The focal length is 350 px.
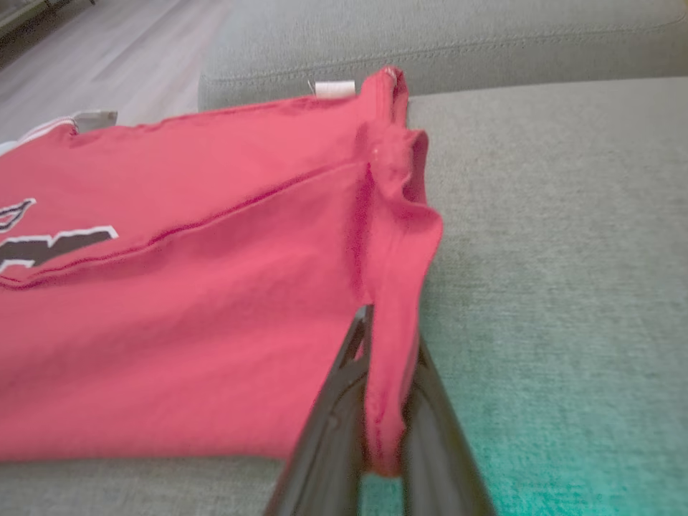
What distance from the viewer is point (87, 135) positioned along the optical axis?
0.27 meters

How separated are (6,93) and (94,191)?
6.599 ft

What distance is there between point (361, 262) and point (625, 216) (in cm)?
10.0

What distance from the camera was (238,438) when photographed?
0.09 metres

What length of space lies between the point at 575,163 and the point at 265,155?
14.8cm

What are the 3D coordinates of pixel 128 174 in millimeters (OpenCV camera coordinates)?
(-119, -46, 210)

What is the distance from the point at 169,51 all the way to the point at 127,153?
1.55 m

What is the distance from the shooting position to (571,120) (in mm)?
173

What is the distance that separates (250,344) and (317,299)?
24mm

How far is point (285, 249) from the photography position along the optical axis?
0.400 feet

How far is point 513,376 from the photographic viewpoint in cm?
9.1

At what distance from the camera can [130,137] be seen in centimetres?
25.5

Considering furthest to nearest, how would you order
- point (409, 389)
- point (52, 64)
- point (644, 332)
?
point (52, 64) > point (644, 332) > point (409, 389)

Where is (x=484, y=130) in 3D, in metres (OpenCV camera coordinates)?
(0.072, -0.065, 0.179)

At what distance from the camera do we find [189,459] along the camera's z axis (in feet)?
0.31

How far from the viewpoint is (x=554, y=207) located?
13.0cm

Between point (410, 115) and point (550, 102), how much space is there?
0.08 m

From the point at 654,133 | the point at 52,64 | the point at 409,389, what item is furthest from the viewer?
the point at 52,64

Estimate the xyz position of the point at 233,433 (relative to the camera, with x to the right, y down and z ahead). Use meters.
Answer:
(-0.029, 0.046, 0.092)

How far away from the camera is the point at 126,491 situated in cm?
9.4

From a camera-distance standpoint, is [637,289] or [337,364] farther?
[637,289]

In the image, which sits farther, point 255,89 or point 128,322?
point 255,89

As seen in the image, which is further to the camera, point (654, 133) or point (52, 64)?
point (52, 64)
